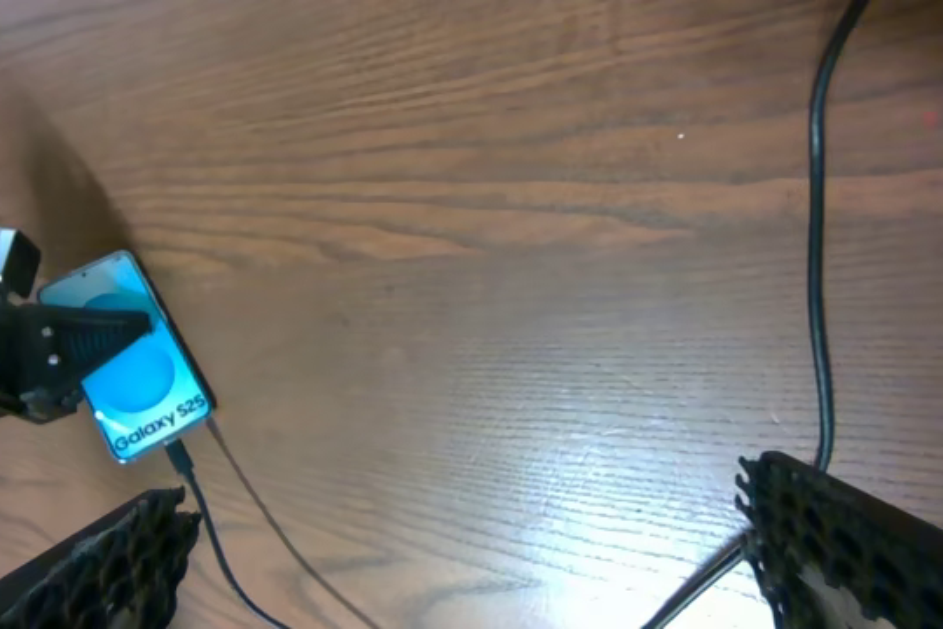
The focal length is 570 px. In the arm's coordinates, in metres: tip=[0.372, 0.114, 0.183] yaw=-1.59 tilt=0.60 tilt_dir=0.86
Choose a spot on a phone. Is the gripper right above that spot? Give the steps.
Phone: at (147, 392)
Where the gripper would land: (638, 366)
Gap right in the picture: about -0.329 m
Gap up in the picture: about -0.041 m
Picture right, in the arm's axes = (cos(yaw), sin(yaw)) = (cos(-1.59), sin(-1.59)) = (-0.019, -1.000)
Picture up, in the arm's axes = (-sin(yaw), cos(yaw)) = (1.000, -0.019)
Move = gap right * picture right + gap up * picture up = -0.329 * (-0.019, -1.000) + (-0.041) * (1.000, -0.019) = (-0.035, 0.330) m
Goal = tip + move = (0.372, 0.114) + (-0.035, 0.330) = (0.337, 0.444) m
Length of the move = sqrt((-0.035)^2 + 0.330^2) = 0.332 m
Lined up (within 0.02 m)? 0.332 >= 0.02, so no
